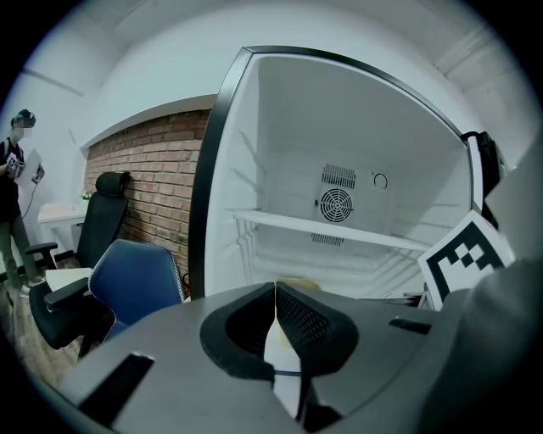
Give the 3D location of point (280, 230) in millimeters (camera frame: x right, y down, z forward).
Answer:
(17, 31, 321)

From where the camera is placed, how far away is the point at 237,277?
0.194 metres

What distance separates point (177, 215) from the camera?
568 millimetres

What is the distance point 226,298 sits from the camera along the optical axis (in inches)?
2.94

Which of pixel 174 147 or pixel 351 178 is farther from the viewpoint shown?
pixel 174 147

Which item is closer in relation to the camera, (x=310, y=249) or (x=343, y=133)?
(x=343, y=133)

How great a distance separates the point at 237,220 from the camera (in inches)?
6.50

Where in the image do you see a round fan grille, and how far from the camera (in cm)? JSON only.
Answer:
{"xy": [337, 203], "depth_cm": 29.5}

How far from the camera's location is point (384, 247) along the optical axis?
0.290 m

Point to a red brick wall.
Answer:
(143,178)

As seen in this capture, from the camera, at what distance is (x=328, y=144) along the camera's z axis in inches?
10.67

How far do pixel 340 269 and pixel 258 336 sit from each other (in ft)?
1.047

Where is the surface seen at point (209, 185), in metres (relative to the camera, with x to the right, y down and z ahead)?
(-0.057, -0.030, 0.105)

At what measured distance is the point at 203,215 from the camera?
10.8 cm

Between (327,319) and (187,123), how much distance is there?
34.08 inches

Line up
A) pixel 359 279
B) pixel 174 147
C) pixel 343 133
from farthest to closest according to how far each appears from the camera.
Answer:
pixel 174 147
pixel 359 279
pixel 343 133

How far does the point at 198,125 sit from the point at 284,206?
2.041ft

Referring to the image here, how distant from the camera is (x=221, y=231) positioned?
12.6cm

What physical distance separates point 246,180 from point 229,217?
0.057 meters
